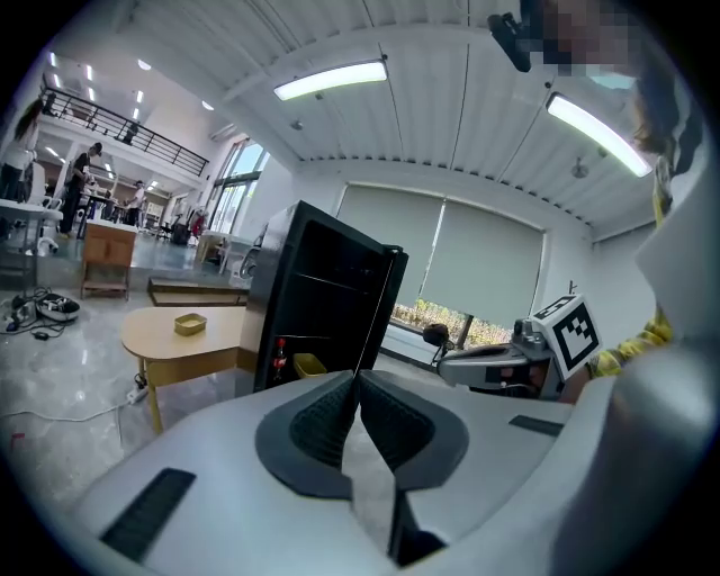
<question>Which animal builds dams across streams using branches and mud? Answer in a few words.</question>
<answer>The beaver.</answer>
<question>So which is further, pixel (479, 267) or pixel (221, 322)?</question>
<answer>Pixel (479, 267).</answer>
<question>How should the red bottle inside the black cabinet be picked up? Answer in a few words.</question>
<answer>Grip its sides gently, keeping it upright.</answer>
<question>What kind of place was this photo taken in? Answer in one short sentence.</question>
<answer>It is a large, bright indoor workspace with a shiny grey floor.</answer>
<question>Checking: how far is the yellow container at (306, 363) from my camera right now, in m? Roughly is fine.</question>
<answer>0.7m.</answer>
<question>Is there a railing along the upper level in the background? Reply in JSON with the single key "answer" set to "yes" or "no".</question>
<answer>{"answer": "yes"}</answer>
